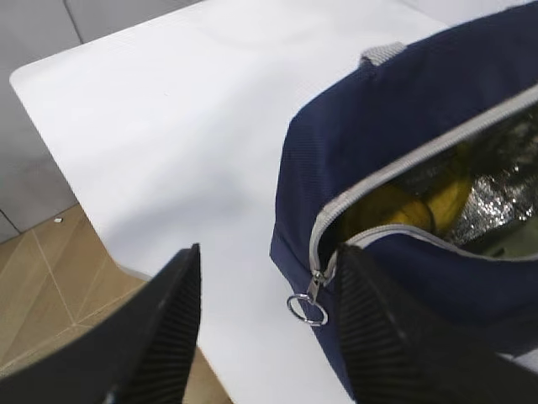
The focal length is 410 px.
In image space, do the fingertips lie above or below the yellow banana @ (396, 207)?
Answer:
In the photo, the fingertips are below the yellow banana @ (396, 207).
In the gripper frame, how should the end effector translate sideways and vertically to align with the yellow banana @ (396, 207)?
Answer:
It's 0.10 m to the right and 0.07 m down.
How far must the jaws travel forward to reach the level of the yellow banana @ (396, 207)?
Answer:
The yellow banana @ (396, 207) is 0.17 m ahead.
